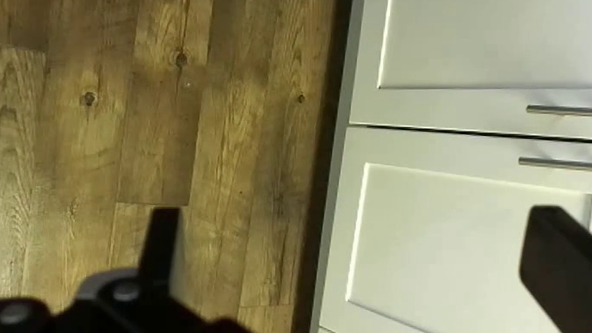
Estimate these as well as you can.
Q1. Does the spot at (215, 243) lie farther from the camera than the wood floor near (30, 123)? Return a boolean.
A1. true

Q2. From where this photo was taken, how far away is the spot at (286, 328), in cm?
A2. About 142.8 cm from the camera.

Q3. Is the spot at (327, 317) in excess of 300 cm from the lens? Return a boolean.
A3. false

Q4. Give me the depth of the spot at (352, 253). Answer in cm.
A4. It's about 130.8 cm away.

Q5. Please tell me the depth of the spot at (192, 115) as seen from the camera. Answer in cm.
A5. Roughly 121.8 cm.

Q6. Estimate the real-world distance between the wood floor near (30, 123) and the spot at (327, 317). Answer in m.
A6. Best guess: 0.719 m.

